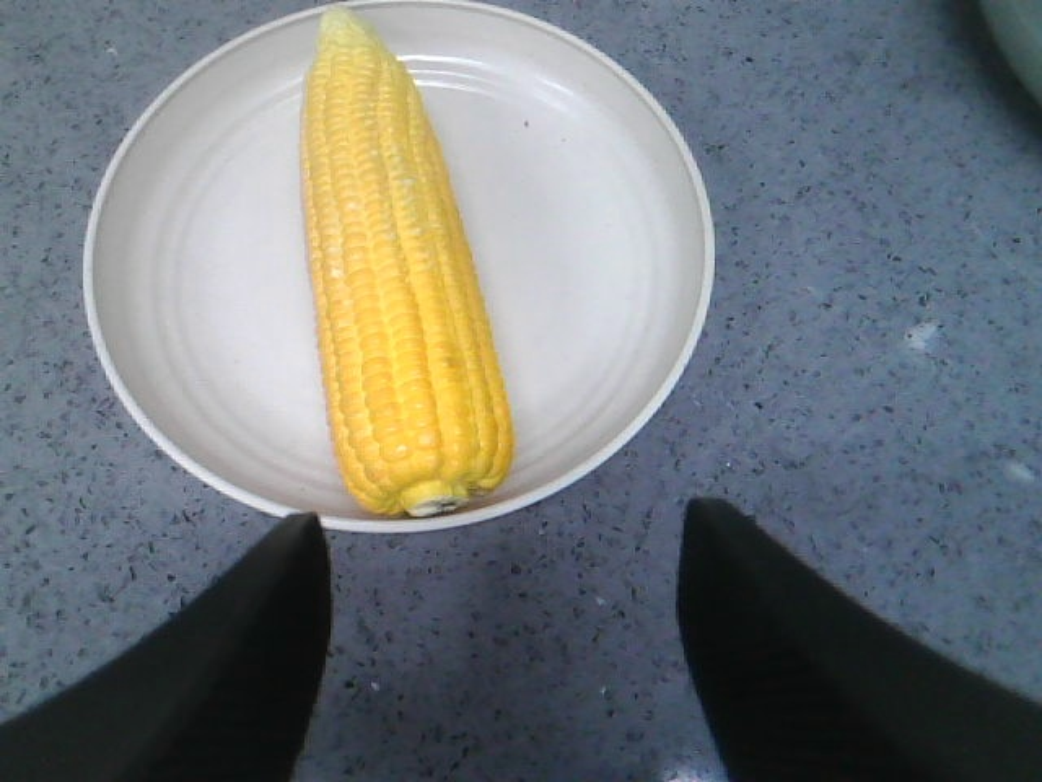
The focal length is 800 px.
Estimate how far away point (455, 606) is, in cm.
23.0
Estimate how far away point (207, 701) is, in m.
0.074
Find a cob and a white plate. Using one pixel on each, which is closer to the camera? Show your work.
Cob: at (417, 411), depth ~ 20.0 cm
White plate: at (580, 188), depth ~ 28.5 cm
Comparison: 20.0 < 28.5
Answer: cob
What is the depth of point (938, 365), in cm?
26.5
